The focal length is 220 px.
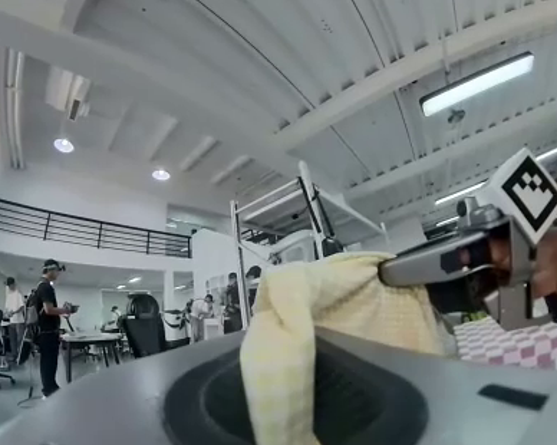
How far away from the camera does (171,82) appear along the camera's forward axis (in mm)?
1219

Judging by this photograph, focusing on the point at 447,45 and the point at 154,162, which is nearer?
the point at 447,45

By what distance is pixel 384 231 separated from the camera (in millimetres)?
2443

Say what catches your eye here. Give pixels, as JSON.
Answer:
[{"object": "cloth", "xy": [289, 394]}]

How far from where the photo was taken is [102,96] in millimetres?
3861

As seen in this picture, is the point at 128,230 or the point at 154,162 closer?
the point at 128,230

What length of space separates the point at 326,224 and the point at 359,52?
4.640 feet

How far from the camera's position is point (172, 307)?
6.402 metres

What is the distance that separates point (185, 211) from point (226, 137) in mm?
7175

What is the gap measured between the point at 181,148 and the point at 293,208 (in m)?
6.360

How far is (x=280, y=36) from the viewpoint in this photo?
119.3 centimetres

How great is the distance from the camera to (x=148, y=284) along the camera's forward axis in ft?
22.860

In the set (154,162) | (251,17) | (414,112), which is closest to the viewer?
(251,17)

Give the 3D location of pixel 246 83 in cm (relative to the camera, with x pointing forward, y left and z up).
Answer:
(153.7, 26.2, 111.5)

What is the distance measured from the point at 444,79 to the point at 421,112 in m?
0.475

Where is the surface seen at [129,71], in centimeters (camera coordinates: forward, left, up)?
(99.6, 91.6, 92.4)

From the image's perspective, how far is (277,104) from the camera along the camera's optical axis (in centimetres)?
178.5

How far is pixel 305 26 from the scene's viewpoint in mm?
1136
